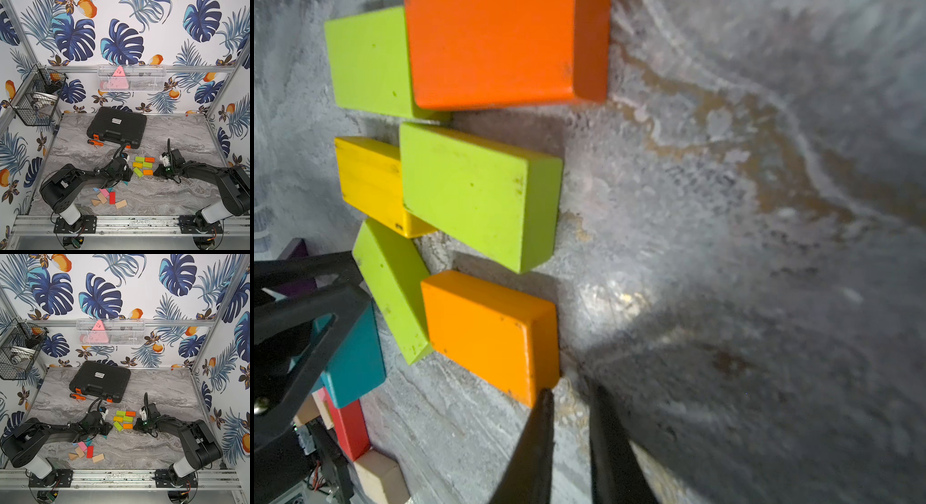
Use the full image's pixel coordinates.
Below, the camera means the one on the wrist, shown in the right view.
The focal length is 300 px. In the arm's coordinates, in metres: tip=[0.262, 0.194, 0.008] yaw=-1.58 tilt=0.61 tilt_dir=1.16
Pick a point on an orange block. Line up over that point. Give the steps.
Orange block: at (491, 334)
Where the gripper would land: (583, 398)
Offset right in the picture ≈ -0.025 m
Offset up in the picture ≈ 0.021 m
Picture right, in the arm's axes = (cos(yaw), sin(yaw)) = (cos(-1.58), sin(-1.58)) = (-0.009, -1.000)
Picture up, in the arm's axes = (-sin(yaw), cos(yaw)) = (1.000, -0.009)
Move = offset right * picture right + offset up * picture up = -0.025 * (-0.009, -1.000) + 0.021 * (1.000, -0.009) = (0.021, 0.025) m
New position = tip + move = (0.262, 0.194) + (0.021, 0.025) = (0.283, 0.219) m
Length of the move = sqrt(0.021^2 + 0.025^2) = 0.033 m
Already lined up (within 0.02 m)? 0.033 >= 0.02, so no
